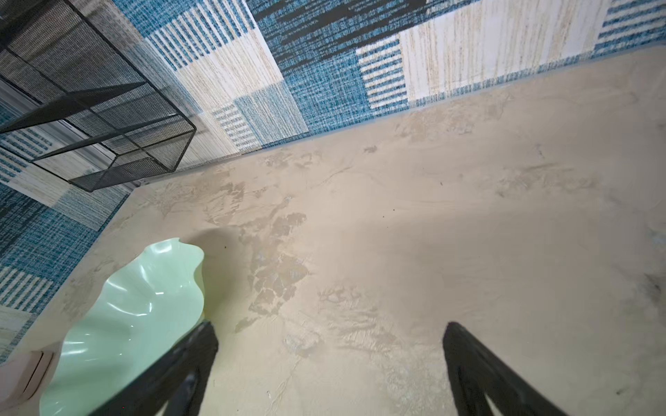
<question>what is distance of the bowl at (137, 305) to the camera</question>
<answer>36.5 centimetres.</answer>
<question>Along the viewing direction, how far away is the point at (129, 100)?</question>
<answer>50.6 centimetres.</answer>
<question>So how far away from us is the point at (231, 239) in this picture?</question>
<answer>40.4 centimetres.</answer>
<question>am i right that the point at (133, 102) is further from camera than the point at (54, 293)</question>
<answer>No.</answer>
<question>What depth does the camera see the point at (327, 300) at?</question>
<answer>27.6 centimetres.</answer>
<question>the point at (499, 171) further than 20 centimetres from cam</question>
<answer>Yes.</answer>
